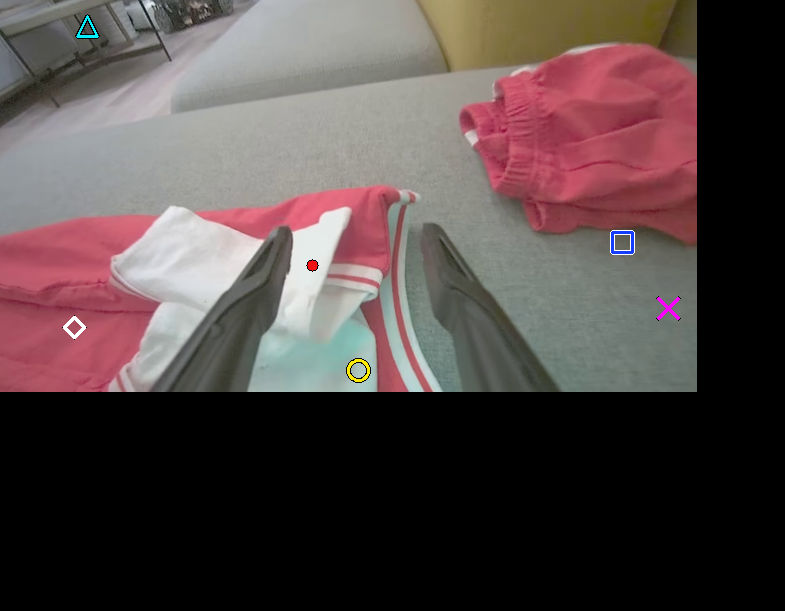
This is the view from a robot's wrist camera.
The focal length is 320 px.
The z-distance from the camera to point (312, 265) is 0.149 metres.
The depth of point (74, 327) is 0.196 metres.
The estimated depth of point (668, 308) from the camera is 0.149 metres.
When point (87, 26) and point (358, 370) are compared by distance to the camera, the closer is point (358, 370).
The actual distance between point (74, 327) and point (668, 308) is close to 0.340 metres.
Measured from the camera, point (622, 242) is 0.177 metres away.
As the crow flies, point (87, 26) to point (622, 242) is 3.393 metres.
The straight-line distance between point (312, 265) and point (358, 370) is 0.053 metres.
